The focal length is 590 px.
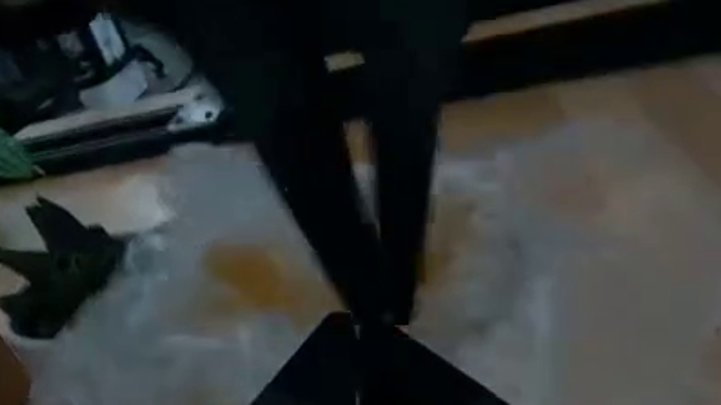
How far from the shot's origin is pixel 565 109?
0.422 meters

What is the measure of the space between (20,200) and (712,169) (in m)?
0.532

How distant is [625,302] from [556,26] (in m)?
0.292

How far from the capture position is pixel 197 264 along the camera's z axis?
360 mm

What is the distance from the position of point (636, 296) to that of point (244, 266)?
20.5cm

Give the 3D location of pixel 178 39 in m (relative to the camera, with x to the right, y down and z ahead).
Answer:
(-0.031, -0.028, 0.099)

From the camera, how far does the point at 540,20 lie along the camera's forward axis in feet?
1.675

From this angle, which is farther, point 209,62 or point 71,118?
point 71,118

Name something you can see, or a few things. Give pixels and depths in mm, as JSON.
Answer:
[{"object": "bubble wrap", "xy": [438, 296], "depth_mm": 288}]

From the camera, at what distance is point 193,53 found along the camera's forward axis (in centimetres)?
10.1

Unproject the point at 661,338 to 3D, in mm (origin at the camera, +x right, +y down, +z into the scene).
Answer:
(117, 54, 239)

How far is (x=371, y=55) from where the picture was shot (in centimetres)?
10.1

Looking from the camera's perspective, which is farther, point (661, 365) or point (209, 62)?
point (661, 365)

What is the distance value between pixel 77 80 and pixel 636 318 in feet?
9.205

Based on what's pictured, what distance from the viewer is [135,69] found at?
9.449 feet

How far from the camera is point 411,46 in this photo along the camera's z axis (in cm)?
10.0

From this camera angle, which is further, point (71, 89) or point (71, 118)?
point (71, 89)

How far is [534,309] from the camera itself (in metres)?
0.267
